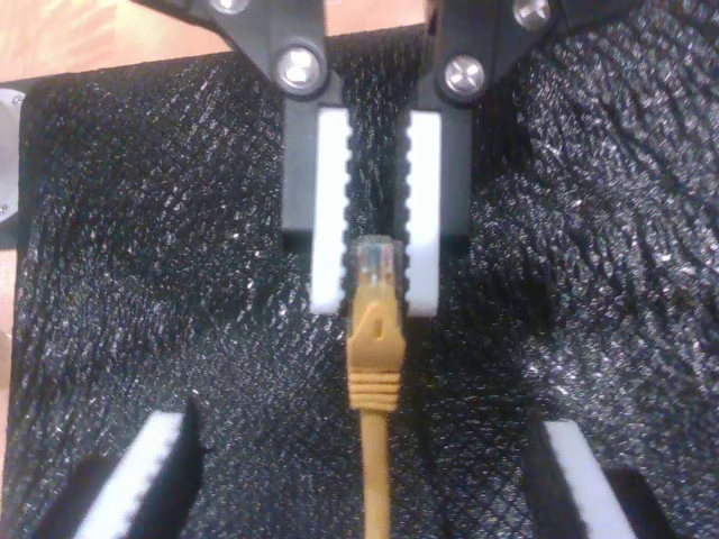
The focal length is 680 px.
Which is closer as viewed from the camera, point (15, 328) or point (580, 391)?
point (580, 391)

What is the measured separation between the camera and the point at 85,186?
1.443 feet

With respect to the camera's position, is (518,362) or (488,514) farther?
(518,362)

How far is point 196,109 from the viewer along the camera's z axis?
43.6 cm

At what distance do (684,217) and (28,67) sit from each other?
0.541 m

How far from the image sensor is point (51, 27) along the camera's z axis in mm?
606

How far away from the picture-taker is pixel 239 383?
39.6cm

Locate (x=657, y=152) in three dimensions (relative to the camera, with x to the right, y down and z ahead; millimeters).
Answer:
(161, -64, 383)

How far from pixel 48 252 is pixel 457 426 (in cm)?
27.7

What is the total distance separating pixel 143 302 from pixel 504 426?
0.225 m

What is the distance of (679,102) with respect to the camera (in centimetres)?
38.7

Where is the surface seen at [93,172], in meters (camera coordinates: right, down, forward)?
(-0.175, -0.061, 0.440)

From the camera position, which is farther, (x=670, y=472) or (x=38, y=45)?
(x=38, y=45)

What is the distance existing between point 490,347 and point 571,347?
1.67 inches

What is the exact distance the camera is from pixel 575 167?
0.388 m

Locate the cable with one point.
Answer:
(376,473)

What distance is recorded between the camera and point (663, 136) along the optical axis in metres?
0.384

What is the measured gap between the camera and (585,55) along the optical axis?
400 millimetres
